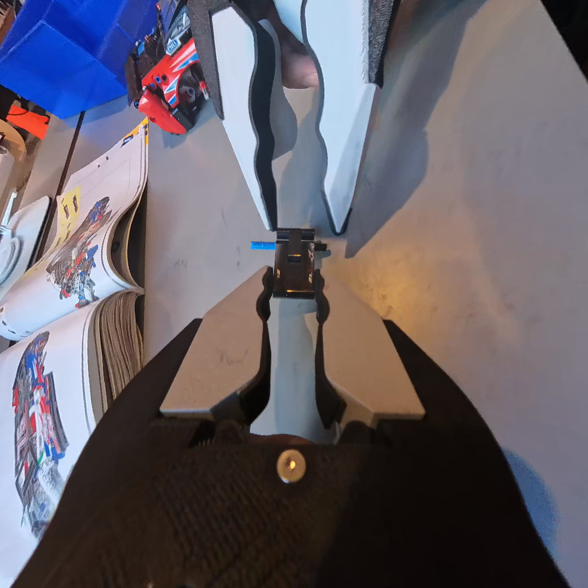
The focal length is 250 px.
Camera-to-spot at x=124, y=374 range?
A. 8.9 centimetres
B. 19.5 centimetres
B
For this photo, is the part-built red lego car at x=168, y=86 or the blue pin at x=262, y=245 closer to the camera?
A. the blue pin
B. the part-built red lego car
A
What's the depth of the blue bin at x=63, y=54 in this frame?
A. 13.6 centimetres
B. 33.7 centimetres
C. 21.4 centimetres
B
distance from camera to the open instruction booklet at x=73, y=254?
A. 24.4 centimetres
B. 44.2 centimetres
A
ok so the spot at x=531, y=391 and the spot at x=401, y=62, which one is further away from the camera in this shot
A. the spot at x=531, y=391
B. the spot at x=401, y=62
B
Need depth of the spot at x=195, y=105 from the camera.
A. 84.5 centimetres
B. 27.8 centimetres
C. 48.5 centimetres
B
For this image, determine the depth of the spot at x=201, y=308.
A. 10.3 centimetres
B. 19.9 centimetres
B
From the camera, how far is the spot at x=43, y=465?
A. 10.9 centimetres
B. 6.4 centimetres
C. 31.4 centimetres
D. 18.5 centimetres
D
